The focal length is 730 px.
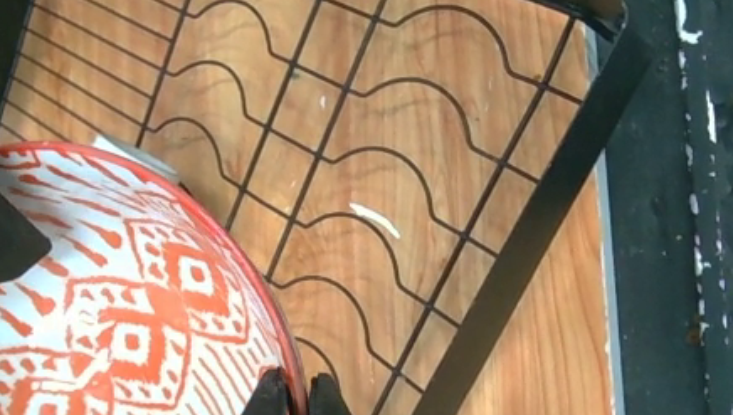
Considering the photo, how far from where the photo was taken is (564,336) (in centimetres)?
32.5

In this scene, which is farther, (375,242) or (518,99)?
(375,242)

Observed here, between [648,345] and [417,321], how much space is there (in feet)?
0.322

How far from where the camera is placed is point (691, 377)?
11.82 inches

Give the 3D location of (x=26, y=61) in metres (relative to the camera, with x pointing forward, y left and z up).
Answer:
(0.510, 0.243, 0.104)

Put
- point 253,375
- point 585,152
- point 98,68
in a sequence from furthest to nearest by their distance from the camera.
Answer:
1. point 98,68
2. point 585,152
3. point 253,375

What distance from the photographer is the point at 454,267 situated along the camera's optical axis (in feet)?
1.097

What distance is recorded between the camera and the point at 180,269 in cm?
17.2

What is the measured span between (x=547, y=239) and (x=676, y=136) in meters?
0.071

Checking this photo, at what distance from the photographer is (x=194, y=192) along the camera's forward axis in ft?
1.375

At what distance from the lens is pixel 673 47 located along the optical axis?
31.6cm

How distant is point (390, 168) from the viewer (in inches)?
14.17

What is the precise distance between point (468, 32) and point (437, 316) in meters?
0.130

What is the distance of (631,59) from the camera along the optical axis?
0.945 feet

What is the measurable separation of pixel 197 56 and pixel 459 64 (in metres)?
0.164

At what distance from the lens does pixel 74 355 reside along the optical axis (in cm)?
18.0

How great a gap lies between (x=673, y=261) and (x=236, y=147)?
22.8 centimetres

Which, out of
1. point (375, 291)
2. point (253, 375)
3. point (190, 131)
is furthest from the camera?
point (190, 131)

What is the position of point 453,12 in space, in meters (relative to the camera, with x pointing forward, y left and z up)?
(0.349, -0.038, 0.088)

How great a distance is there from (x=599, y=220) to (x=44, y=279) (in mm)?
234

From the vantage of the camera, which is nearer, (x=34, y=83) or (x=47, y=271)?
(x=47, y=271)

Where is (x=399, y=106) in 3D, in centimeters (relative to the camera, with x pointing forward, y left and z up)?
(36.0, -1.4, 4.8)
